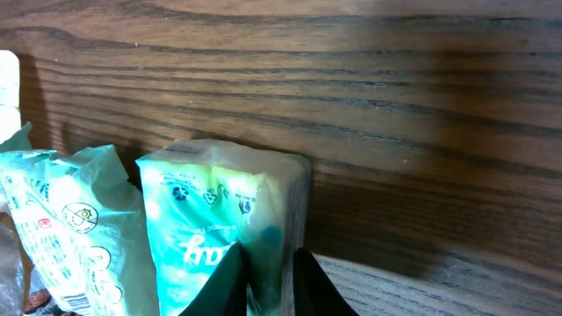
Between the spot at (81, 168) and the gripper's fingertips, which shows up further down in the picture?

The gripper's fingertips.

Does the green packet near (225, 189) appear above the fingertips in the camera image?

Yes.

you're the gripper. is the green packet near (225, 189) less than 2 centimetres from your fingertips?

No.

